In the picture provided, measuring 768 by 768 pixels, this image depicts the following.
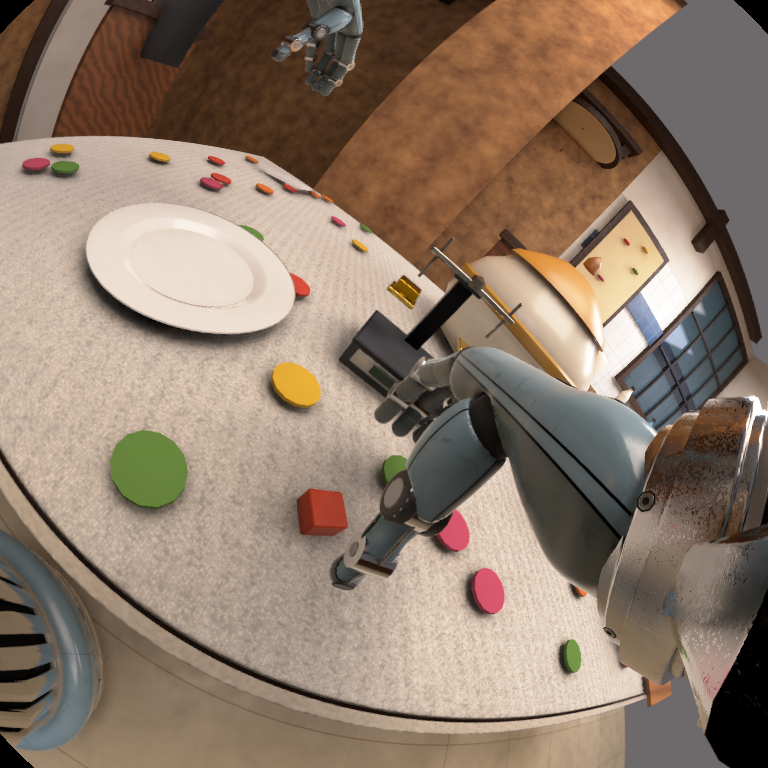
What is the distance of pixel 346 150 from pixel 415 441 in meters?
1.160

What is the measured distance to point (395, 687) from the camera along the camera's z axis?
142 mm

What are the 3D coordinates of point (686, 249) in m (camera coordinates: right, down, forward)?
(2.690, -1.196, 1.661)

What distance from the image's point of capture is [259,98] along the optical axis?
1786 mm

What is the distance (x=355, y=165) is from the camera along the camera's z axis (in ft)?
3.164

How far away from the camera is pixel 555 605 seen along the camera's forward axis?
0.999ft

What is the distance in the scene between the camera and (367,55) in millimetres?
1505

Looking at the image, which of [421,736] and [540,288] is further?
[421,736]

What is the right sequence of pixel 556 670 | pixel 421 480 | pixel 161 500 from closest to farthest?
pixel 421 480 → pixel 161 500 → pixel 556 670

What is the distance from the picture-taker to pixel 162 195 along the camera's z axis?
1.107ft

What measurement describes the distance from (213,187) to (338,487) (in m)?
0.567

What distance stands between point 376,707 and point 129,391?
0.271 meters

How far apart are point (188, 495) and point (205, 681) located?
0.805m

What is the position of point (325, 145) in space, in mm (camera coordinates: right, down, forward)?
(-471, -1919, 1981)

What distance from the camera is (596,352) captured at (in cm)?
56.0

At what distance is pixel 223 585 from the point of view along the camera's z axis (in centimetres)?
13.6

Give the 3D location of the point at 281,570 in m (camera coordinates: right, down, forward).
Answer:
(-0.065, 0.118, 0.166)

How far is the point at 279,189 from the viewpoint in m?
0.714

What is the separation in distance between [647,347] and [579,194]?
4.993 feet

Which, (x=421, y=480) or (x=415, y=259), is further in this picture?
(x=415, y=259)

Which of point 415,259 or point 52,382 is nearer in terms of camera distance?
point 52,382

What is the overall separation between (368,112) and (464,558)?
2752 millimetres

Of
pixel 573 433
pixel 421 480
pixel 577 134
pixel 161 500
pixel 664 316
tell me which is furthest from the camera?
pixel 664 316
